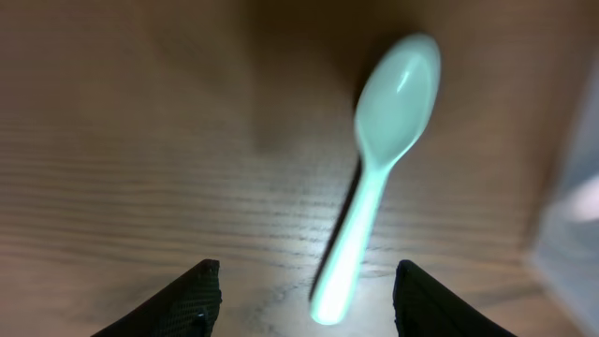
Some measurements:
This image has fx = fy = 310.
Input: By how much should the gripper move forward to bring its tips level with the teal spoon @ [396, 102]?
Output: around 5.7 centimeters
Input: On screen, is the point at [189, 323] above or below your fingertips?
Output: below
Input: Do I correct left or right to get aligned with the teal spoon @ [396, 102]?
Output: right
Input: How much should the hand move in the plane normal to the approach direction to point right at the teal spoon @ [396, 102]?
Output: 4.1 centimeters to the right, 4.1 centimeters up
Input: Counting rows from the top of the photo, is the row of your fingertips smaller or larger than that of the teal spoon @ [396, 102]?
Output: larger
